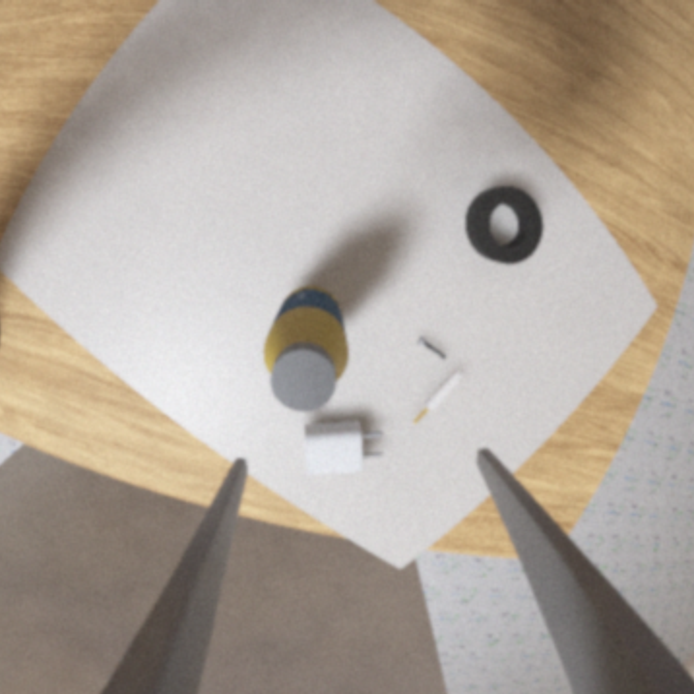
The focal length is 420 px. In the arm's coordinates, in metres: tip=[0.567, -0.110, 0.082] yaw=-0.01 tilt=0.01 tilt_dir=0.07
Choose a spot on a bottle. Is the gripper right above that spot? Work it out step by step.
Bottle: at (303, 361)
Where the gripper would land: (345, 357)
Error right in the picture ≈ -0.020 m
Error up in the picture ≈ 0.011 m
Picture right, in the arm's axes = (cos(yaw), sin(yaw)) = (cos(-0.01), sin(-0.01)) = (1.000, -0.010)
Picture up, in the arm's axes = (-sin(yaw), cos(yaw)) = (0.010, 1.000)
Move = error right * picture right + error up * picture up = -0.020 * (1.000, -0.010) + 0.011 * (0.010, 1.000) = (-0.020, 0.011) m
Goal = tip + move = (0.567, -0.110) + (-0.020, 0.011) = (0.547, -0.099) m
Distance to move = sqrt((-0.020)^2 + 0.011^2) = 0.023 m
Lined up (within 0.02 m)? 0.023 >= 0.02, so no
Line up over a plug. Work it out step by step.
Plug: at (336, 446)
Where the gripper would land: (345, 357)
Error right in the picture ≈ -0.005 m
Error up in the picture ≈ -0.096 m
Picture right, in the arm's axes = (cos(yaw), sin(yaw)) = (cos(-0.01), sin(-0.01)) = (1.000, -0.010)
Picture up, in the arm's axes = (-sin(yaw), cos(yaw)) = (0.010, 1.000)
Move = error right * picture right + error up * picture up = -0.005 * (1.000, -0.010) + (-0.096) * (0.010, 1.000) = (-0.006, -0.096) m
Goal = tip + move = (0.567, -0.110) + (-0.006, -0.096) = (0.561, -0.206) m
Distance to move = sqrt((-0.006)^2 + (-0.096)^2) = 0.096 m
Lined up before the move (within 0.02 m)? 0.096 >= 0.02, so no
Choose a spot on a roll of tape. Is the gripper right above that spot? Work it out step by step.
Roll of tape: at (524, 218)
Where the gripper would land: (345, 357)
Error right in the picture ≈ 0.141 m
Error up in the picture ≈ 0.074 m
Picture right, in the arm's axes = (cos(yaw), sin(yaw)) = (cos(-0.01), sin(-0.01)) = (1.000, -0.010)
Picture up, in the arm's axes = (-sin(yaw), cos(yaw)) = (0.010, 1.000)
Move = error right * picture right + error up * picture up = 0.141 * (1.000, -0.010) + 0.074 * (0.010, 1.000) = (0.142, 0.073) m
Goal = tip + move = (0.567, -0.110) + (0.142, 0.073) = (0.709, -0.037) m
Distance to move = sqrt(0.142^2 + 0.073^2) = 0.160 m
Lined up (within 0.02 m)? 0.160 >= 0.02, so no
